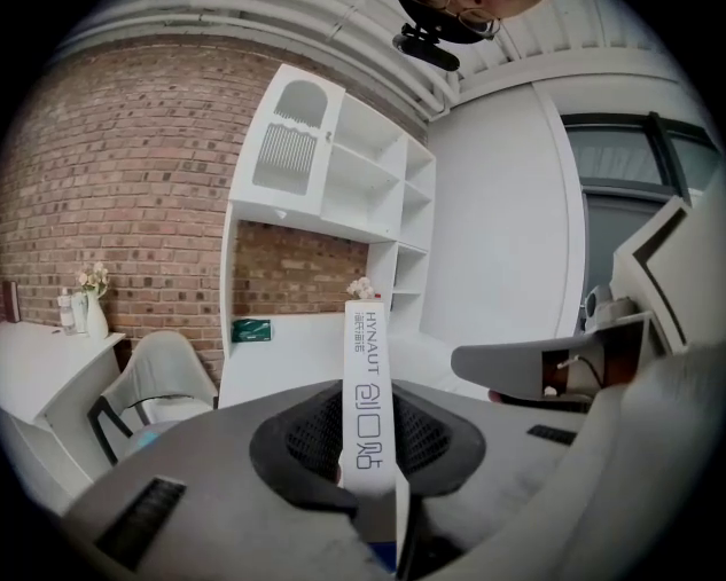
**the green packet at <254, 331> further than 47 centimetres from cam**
Yes.

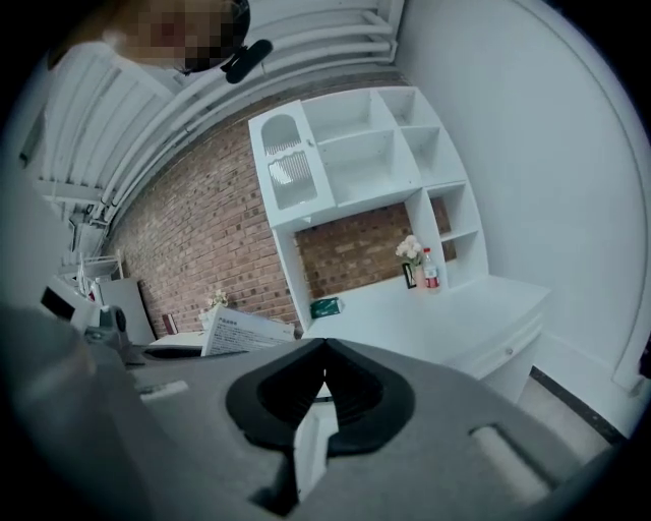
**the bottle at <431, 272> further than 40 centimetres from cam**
Yes.

